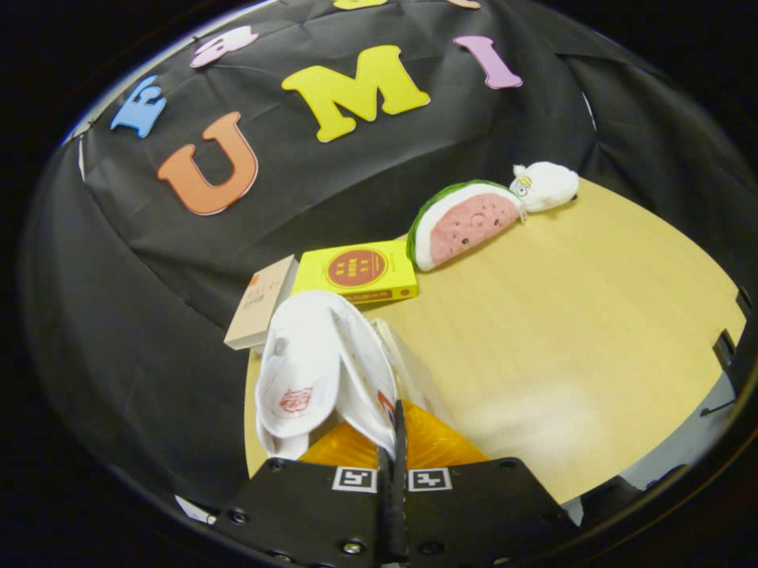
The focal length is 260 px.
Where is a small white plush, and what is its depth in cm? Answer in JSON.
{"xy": [545, 182], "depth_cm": 50.3}
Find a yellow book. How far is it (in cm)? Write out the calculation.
Location: (359, 270)
Opposite edges: (295, 281), (413, 267)
Size in pixels = √((413 - 295)² + (281 - 267)²) = 119 px
Real size ≈ 26.6 cm
Depth = focal length · real size / size in pixels = 260 · 26.6 / 119 = 58.1 cm
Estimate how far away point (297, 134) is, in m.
0.541
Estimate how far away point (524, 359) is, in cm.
35.3
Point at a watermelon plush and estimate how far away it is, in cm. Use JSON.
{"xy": [475, 207], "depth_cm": 50.7}
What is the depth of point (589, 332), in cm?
32.7
